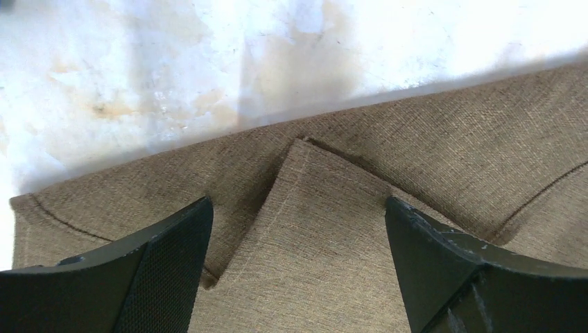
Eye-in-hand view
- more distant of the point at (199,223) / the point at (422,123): the point at (422,123)
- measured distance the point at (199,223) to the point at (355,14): 11.2 cm
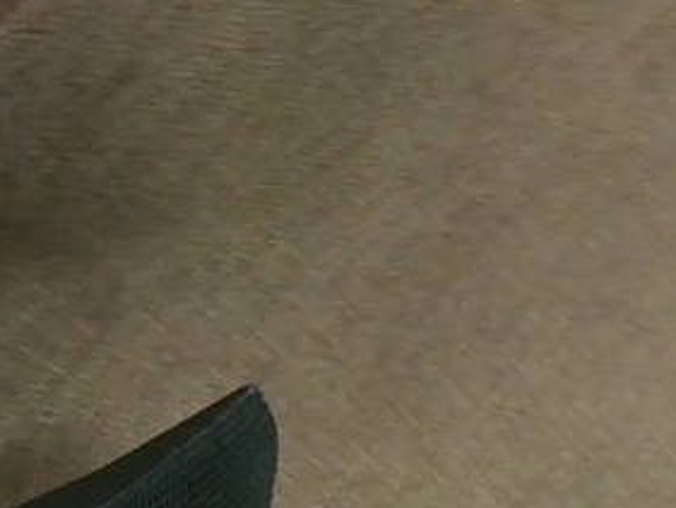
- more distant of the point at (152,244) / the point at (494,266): the point at (494,266)
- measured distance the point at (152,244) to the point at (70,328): 1.9 cm
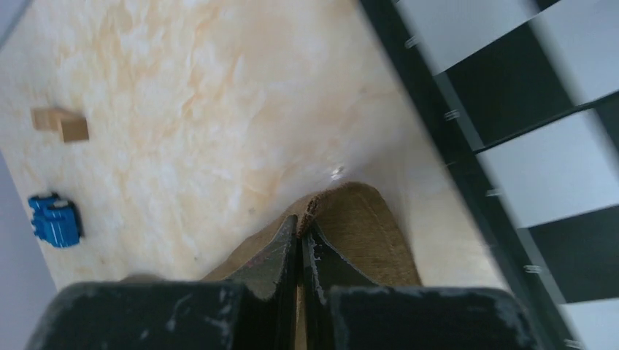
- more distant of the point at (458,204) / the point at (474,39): the point at (458,204)
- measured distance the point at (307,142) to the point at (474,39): 10.6 cm
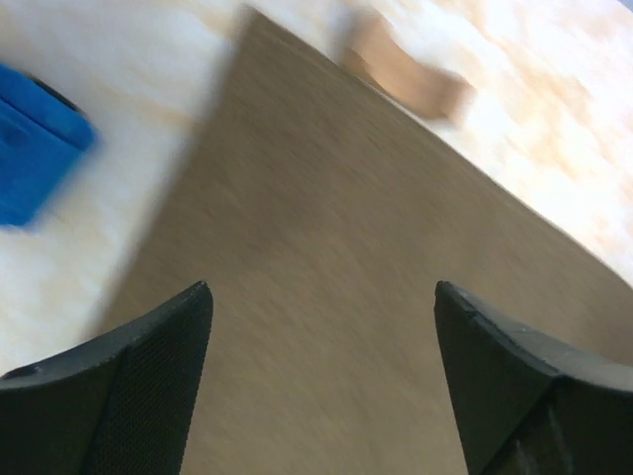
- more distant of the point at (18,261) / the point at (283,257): the point at (283,257)
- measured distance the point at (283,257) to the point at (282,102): 8.5 cm
